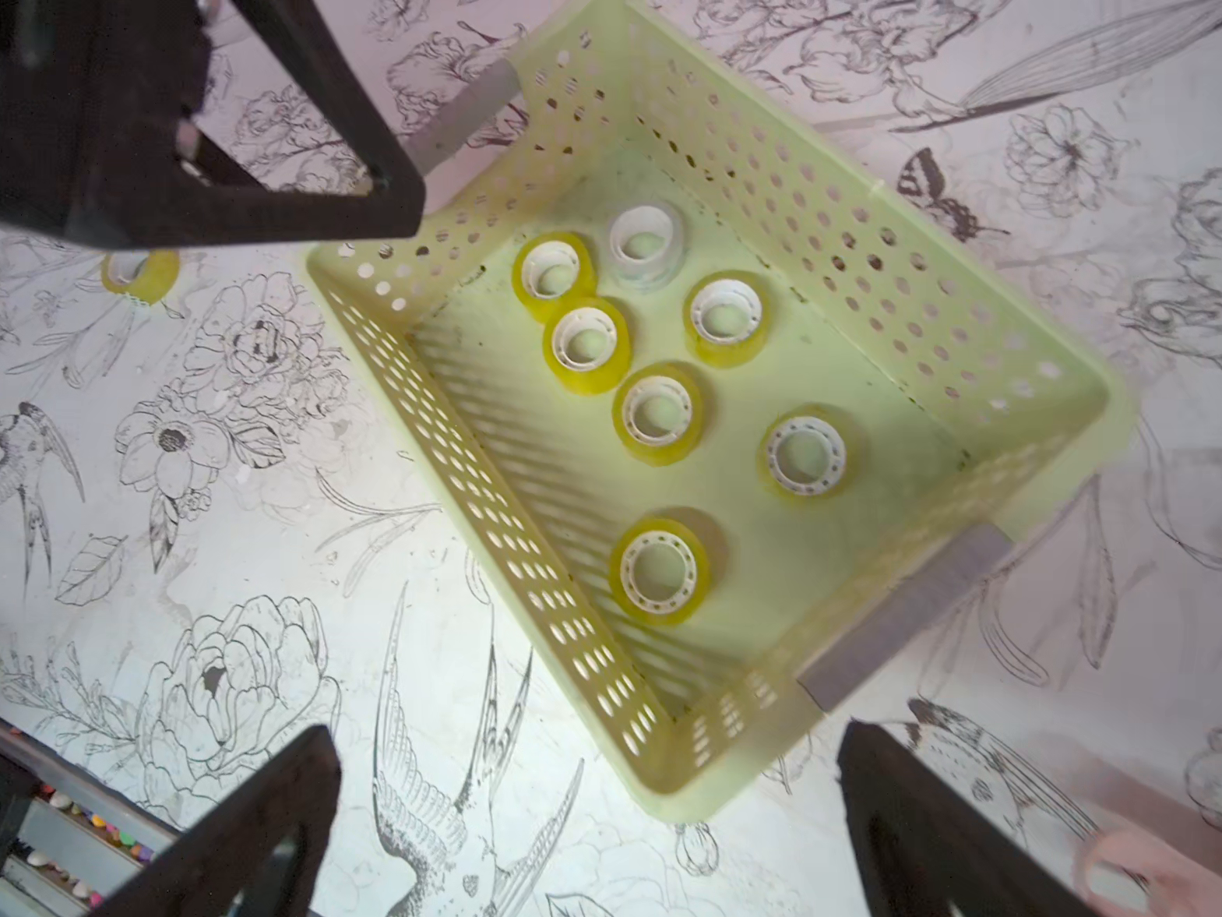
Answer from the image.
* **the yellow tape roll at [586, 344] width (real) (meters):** 0.048
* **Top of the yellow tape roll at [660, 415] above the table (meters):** 0.016
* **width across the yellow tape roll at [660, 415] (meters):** 0.047
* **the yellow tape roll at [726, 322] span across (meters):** 0.043
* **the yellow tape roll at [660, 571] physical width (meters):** 0.048
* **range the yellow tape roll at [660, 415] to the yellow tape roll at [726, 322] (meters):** 0.062
